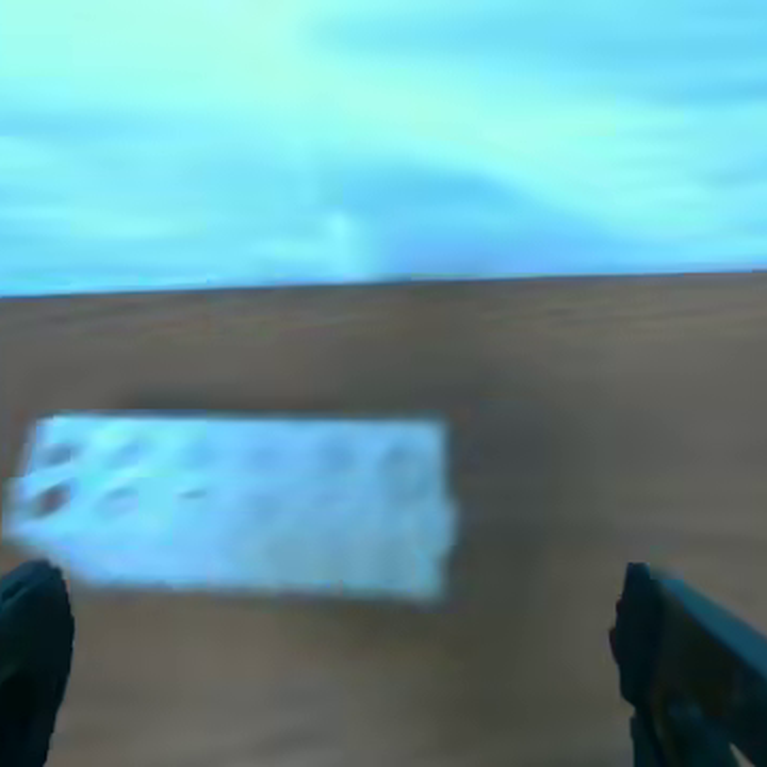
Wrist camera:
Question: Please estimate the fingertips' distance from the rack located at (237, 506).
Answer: ~7.6 in

